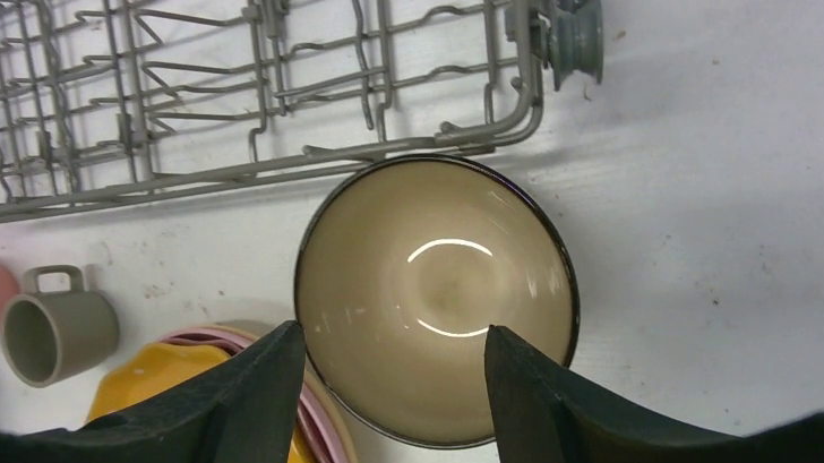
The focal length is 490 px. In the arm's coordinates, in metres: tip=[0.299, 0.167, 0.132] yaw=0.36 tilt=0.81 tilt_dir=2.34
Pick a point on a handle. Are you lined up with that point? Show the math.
Handle: at (61, 268)
Spot straight below the gripper: (486, 272)
Offset right in the image ≈ -0.313 m
Offset up in the image ≈ -0.011 m
Image right, in the arm's axes = (cos(yaw), sin(yaw)) = (cos(0.36), sin(0.36)) = (0.936, 0.352)
Image up, in the arm's axes = (-sin(yaw), cos(yaw)) = (-0.352, 0.936)
Move = offset right * image right + offset up * image up = -0.313 * (0.936, 0.352) + (-0.011) * (-0.352, 0.936) = (-0.289, -0.120) m
New position = tip + move = (0.299, 0.167) + (-0.289, -0.120) = (0.010, 0.047) m
Distance to move = sqrt((-0.289)^2 + (-0.120)^2) = 0.313 m
Lined up (within 0.02 m)? 0.313 >= 0.02, so no
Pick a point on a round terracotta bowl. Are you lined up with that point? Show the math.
Round terracotta bowl: at (435, 259)
Spot straight below the gripper: (486, 272)
Offset right in the image ≈ -0.029 m
Offset up in the image ≈ 0.006 m
Image right, in the arm's axes = (cos(yaw), sin(yaw)) = (cos(0.36), sin(0.36)) = (0.936, 0.352)
Image up, in the arm's axes = (-sin(yaw), cos(yaw)) = (-0.352, 0.936)
Move = offset right * image right + offset up * image up = -0.029 * (0.936, 0.352) + 0.006 * (-0.352, 0.936) = (-0.029, -0.005) m
New position = tip + move = (0.299, 0.167) + (-0.029, -0.005) = (0.270, 0.162) m
Distance to move = sqrt((-0.029)^2 + (-0.005)^2) = 0.029 m
Lined up (within 0.02 m)? 0.029 >= 0.02, so no
